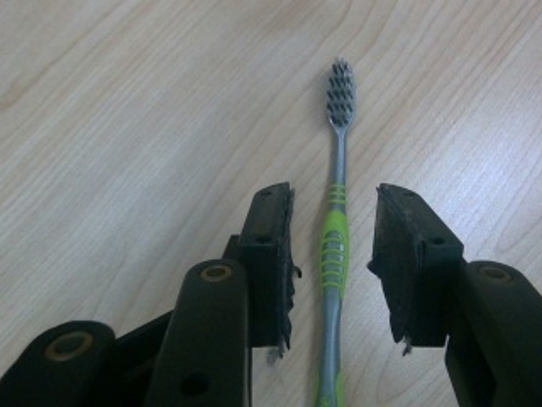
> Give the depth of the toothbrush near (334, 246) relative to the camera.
15.9 centimetres.
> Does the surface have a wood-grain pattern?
Yes, it does.
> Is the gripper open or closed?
It is open.
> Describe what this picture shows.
A green and grey toothbrush lies on a light wood-grain surface between the two black jaws of a gripper.
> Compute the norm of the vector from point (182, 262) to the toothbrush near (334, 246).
7.1 centimetres.
